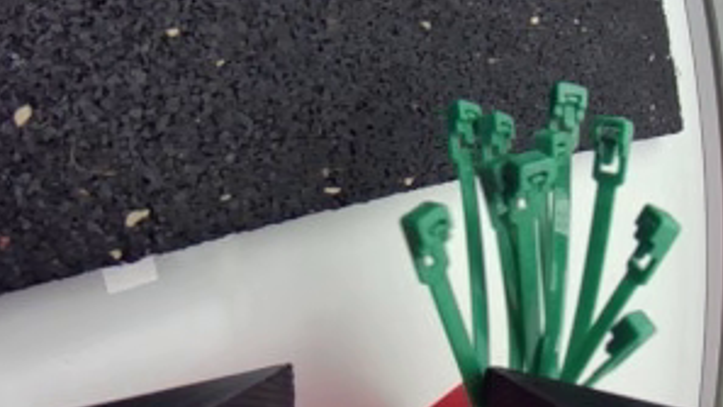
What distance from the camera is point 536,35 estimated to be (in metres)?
0.213

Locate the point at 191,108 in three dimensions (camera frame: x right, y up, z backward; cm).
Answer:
(-4.3, 2.4, -13.5)

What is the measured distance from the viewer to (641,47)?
0.267 meters

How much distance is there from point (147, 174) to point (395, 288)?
9.5 centimetres

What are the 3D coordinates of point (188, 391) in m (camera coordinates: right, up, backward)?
(-0.031, -0.032, -0.090)

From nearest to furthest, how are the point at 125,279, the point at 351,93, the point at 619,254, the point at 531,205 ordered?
the point at 531,205 → the point at 125,279 → the point at 351,93 → the point at 619,254

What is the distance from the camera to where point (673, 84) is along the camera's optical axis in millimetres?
290

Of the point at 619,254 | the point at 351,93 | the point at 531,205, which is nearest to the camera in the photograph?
the point at 531,205

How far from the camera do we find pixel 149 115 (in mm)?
128

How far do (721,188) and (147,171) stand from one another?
39.6cm

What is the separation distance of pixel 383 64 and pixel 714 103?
1.031 feet

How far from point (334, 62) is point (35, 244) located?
0.096 meters

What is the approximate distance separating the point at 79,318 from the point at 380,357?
0.334 ft

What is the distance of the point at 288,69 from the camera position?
150mm

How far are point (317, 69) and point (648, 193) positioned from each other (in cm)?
23.5

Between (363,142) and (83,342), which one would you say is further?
(363,142)

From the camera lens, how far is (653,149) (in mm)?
304

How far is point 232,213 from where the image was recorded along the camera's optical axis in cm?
14.2

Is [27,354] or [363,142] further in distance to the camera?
[363,142]

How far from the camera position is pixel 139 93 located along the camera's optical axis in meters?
0.126

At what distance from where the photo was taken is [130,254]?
0.126 meters

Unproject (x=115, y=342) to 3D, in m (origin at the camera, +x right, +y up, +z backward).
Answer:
(-0.066, -0.036, -0.135)

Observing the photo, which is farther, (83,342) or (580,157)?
(580,157)
